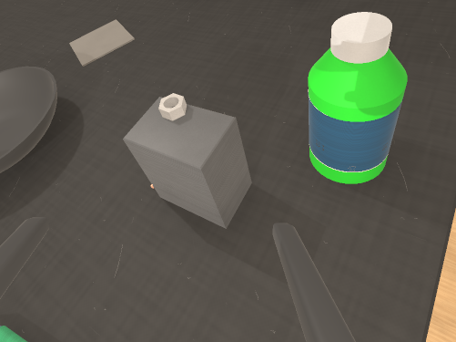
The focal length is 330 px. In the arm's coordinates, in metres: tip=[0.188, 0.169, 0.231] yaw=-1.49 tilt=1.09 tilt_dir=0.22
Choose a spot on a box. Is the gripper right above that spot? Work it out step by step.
Box: at (193, 160)
Spot straight below the gripper: (241, 336)
Error right in the picture ~ -0.012 m
Error up in the picture ~ 0.074 m
Picture right, in the arm's axes = (cos(yaw), sin(yaw)) = (cos(-1.49), sin(-1.49)) = (0.081, -0.997)
Picture up, in the arm's axes = (-sin(yaw), cos(yaw)) = (0.997, 0.081)
Move = error right * picture right + error up * picture up = -0.012 * (0.081, -0.997) + 0.074 * (0.997, 0.081) = (0.073, 0.018) m
New position = tip + move = (0.188, 0.169) + (0.073, 0.018) = (0.261, 0.187) m
Distance to move = sqrt(0.073**2 + 0.018**2) = 0.075 m
Lined up (within 0.02 m)? 0.075 >= 0.02, so no
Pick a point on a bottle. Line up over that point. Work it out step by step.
Bottle: at (355, 99)
Spot straight below the gripper: (241, 336)
Error right in the picture ~ 0.084 m
Error up in the picture ~ 0.097 m
Picture right, in the arm's axes = (cos(yaw), sin(yaw)) = (cos(-1.49), sin(-1.49)) = (0.081, -0.997)
Picture up, in the arm's axes = (-sin(yaw), cos(yaw)) = (0.997, 0.081)
Move = error right * picture right + error up * picture up = 0.084 * (0.081, -0.997) + 0.097 * (0.997, 0.081) = (0.104, -0.076) m
New position = tip + move = (0.188, 0.169) + (0.104, -0.076) = (0.292, 0.093) m
Distance to move = sqrt(0.104**2 + (-0.076)**2) = 0.129 m
Lined up already (within 0.02 m)? 0.129 >= 0.02, so no
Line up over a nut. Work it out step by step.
Nut: at (171, 102)
Spot straight below the gripper: (241, 336)
Error right in the picture ~ -0.028 m
Error up in the picture ~ 0.124 m
Picture right, in the arm's axes = (cos(yaw), sin(yaw)) = (cos(-1.49), sin(-1.49)) = (0.081, -0.997)
Picture up, in the arm's axes = (-sin(yaw), cos(yaw)) = (0.997, 0.081)
Move = error right * picture right + error up * picture up = -0.028 * (0.081, -0.997) + 0.124 * (0.997, 0.081) = (0.121, 0.038) m
New position = tip + move = (0.188, 0.169) + (0.121, 0.038) = (0.309, 0.207) m
Distance to move = sqrt(0.121**2 + 0.038**2) = 0.127 m
Lined up already (within 0.02 m)? 0.127 >= 0.02, so no
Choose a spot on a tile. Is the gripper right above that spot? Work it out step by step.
Tile: at (100, 42)
Spot straight below the gripper: (241, 336)
Error right in the picture ~ -0.182 m
Error up in the picture ~ 0.372 m
Picture right, in the arm's axes = (cos(yaw), sin(yaw)) = (cos(-1.49), sin(-1.49)) = (0.081, -0.997)
Picture up, in the arm's axes = (-sin(yaw), cos(yaw)) = (0.997, 0.081)
Move = error right * picture right + error up * picture up = -0.182 * (0.081, -0.997) + 0.372 * (0.997, 0.081) = (0.356, 0.212) m
New position = tip + move = (0.188, 0.169) + (0.356, 0.212) = (0.544, 0.381) m
Distance to move = sqrt(0.356**2 + 0.212**2) = 0.414 m
Lined up (within 0.02 m)? 0.414 >= 0.02, so no
